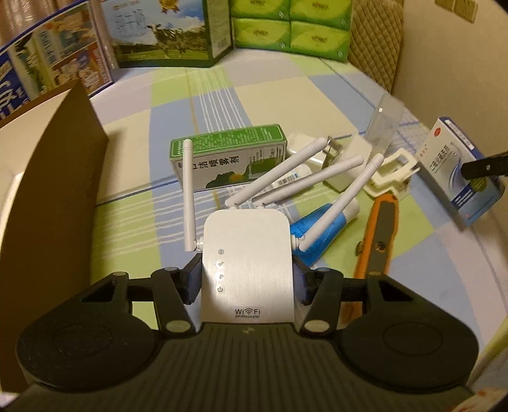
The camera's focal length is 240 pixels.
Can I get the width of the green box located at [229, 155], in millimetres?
59
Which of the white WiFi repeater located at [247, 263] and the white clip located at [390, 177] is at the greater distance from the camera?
white clip
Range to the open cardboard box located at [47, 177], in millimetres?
155
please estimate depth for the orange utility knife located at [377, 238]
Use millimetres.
197
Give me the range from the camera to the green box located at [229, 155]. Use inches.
8.9
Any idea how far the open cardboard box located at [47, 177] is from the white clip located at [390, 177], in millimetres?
345
